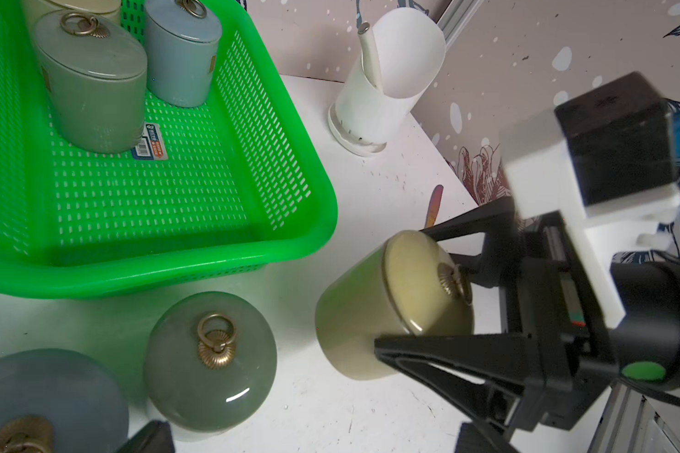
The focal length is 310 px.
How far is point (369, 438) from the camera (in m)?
0.297
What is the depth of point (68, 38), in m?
0.245
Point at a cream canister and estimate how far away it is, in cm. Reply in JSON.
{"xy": [363, 321], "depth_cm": 19.0}
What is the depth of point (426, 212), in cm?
54.2
